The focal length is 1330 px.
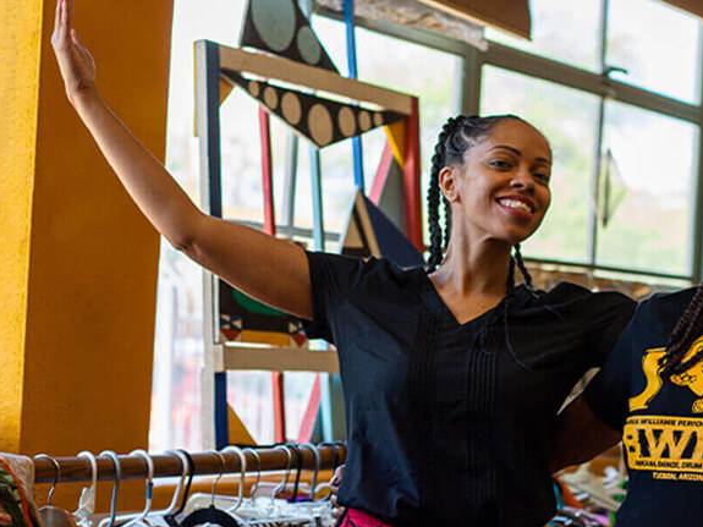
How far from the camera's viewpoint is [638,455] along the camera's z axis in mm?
1648

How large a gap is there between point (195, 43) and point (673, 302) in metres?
1.21

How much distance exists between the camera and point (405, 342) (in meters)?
1.80

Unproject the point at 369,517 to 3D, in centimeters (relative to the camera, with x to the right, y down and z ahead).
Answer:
(3, 34, 178)

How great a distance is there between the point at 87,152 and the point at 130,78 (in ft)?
0.61

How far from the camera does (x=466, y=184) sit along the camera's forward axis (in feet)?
6.27

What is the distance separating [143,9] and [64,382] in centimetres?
74

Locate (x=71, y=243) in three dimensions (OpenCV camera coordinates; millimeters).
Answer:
(-506, -36, 2468)

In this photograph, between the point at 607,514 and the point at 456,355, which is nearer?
the point at 456,355

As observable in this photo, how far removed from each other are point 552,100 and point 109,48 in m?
2.02

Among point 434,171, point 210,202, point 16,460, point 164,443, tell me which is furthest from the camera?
point 164,443

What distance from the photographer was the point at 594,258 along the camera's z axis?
4.41m

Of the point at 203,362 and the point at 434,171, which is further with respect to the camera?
the point at 203,362

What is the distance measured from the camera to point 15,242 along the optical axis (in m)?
2.38

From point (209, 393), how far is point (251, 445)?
0.54ft

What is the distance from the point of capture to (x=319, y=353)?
2725 mm

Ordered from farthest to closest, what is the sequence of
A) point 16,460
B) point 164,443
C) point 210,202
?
point 164,443
point 210,202
point 16,460

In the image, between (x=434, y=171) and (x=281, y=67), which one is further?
(x=281, y=67)

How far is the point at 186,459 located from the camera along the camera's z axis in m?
2.05

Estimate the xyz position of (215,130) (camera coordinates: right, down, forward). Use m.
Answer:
(-0.26, -0.26, 2.59)

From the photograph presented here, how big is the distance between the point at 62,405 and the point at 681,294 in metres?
1.19

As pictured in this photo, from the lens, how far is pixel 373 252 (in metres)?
2.85

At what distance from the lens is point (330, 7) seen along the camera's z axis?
10.6ft
